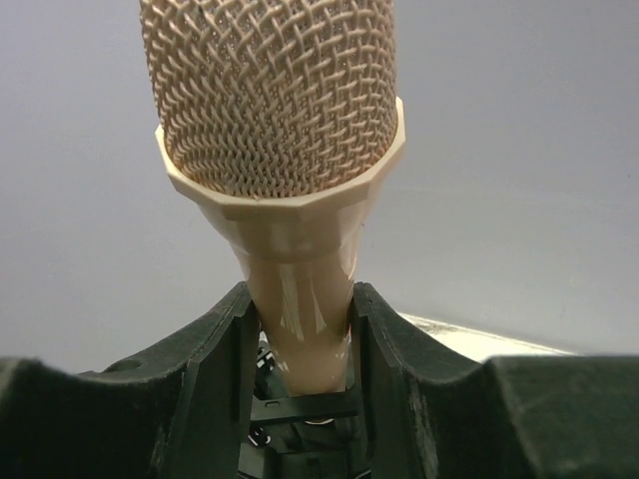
<question>the depth at the spot at pixel (404,162)? A rough figure will do.</question>
<answer>60 cm</answer>
<question>Is the spot at pixel (221,253) at less than 170 cm from the camera? Write 1 for yes and 0 for no.</question>
<answer>1</answer>
<question>Please determine whether the spot at pixel (81,300) is closer to the camera than the spot at pixel (382,228). Write 1 for yes and 0 for no.</question>
<answer>1</answer>
<question>Where along the depth axis is the spot at pixel (609,342), counting from the camera? A rough figure will do.</question>
<answer>55 cm</answer>
<question>When you look at this photo, can you tell me which of the two, the spot at pixel (470,141) or the spot at pixel (223,264), is positioned farther away from the camera that took it?</question>
<answer>the spot at pixel (223,264)</answer>
